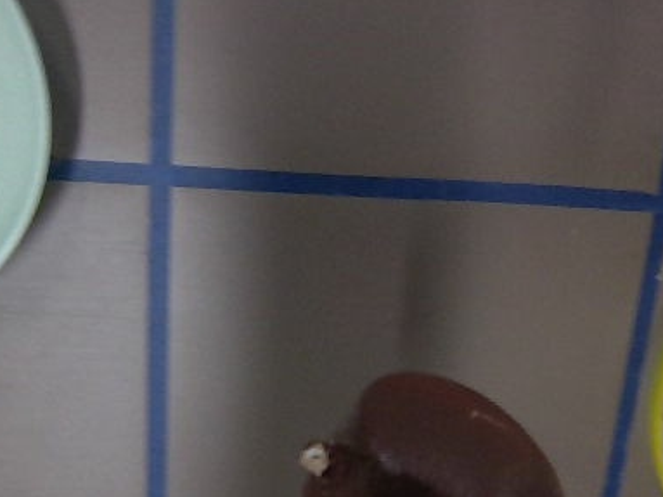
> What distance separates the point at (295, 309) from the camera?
From the viewpoint of this photo, the point at (295, 309) is 392 millimetres away.
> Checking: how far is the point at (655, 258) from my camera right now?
The estimated depth of the point at (655, 258) from the camera is 390 millimetres.
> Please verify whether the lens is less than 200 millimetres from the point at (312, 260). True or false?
false
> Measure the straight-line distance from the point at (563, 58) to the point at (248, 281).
As the crow flies, the point at (563, 58) to the point at (248, 281) is 181 millimetres.
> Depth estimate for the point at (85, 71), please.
The camera sees the point at (85, 71) at a depth of 364 millimetres.
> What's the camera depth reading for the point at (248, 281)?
Looking through the camera, the point at (248, 281) is about 388 millimetres away.
